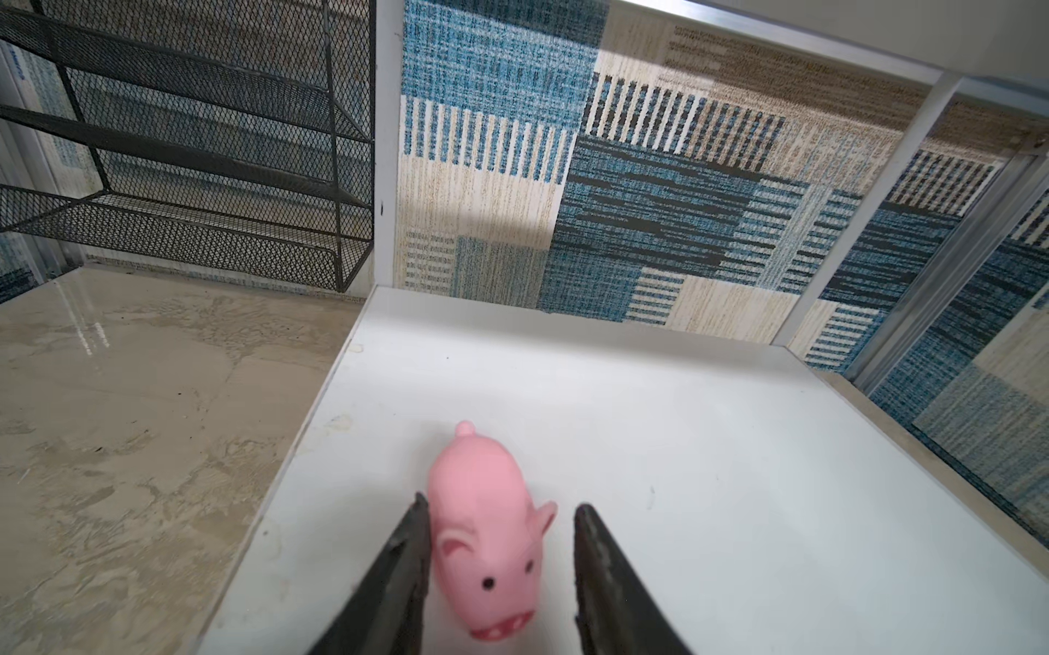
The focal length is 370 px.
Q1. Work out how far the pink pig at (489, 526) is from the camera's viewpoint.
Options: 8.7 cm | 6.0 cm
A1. 8.7 cm

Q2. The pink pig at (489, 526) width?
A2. 2.8 cm.

